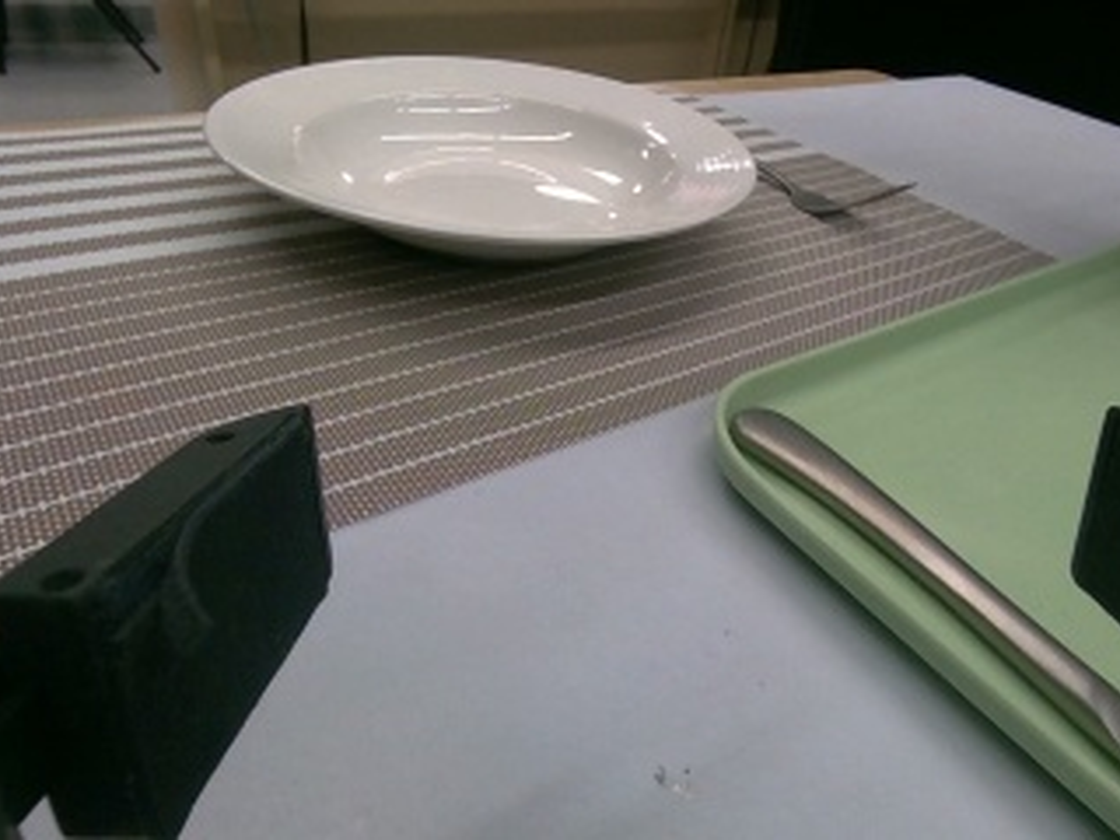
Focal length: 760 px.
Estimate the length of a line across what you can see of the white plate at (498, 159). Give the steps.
Actual size ≈ 19.8 cm
Edges: (210, 143), (751, 173)
Size in pixels = sqrt((751 - 210)^2 + (173 - 143)^2) = 542 px
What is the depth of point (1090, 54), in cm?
108.1
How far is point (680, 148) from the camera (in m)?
0.338
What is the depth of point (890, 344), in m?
0.261
